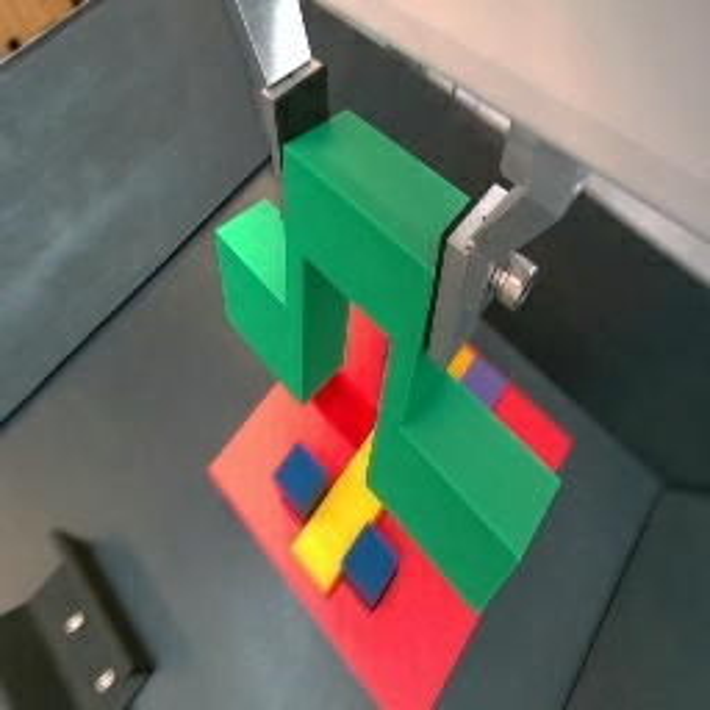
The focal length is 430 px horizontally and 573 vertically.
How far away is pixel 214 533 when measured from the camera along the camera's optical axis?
41.7 cm

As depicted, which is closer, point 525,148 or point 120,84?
point 525,148

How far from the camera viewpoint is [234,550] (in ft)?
1.349

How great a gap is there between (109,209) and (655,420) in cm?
59.1

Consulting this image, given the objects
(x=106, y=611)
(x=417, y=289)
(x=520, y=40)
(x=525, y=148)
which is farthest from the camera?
(x=106, y=611)

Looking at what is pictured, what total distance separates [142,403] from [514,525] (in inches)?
16.77

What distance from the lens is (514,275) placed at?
0.355 ft

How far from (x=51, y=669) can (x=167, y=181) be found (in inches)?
15.50

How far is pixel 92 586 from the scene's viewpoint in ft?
1.207

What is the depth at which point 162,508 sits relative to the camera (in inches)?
16.81

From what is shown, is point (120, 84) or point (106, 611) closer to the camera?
point (106, 611)

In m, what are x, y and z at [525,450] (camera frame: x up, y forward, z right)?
(-0.027, 0.160, 0.066)

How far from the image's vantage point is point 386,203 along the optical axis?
0.131 metres

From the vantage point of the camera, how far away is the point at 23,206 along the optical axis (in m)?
0.456

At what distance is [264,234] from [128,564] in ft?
1.070

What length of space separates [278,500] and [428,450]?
24.4cm

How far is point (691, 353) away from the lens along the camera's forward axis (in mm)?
347

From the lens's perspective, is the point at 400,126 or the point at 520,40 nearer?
the point at 520,40

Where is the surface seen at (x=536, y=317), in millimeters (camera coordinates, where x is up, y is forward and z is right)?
(28, 441, 194)

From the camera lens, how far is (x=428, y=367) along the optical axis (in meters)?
0.150

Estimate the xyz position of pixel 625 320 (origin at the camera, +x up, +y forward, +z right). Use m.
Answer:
(0.022, 0.376, 0.244)

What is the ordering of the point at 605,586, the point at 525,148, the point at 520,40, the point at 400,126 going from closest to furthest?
1. the point at 520,40
2. the point at 525,148
3. the point at 605,586
4. the point at 400,126

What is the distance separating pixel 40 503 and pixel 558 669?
50.4 centimetres
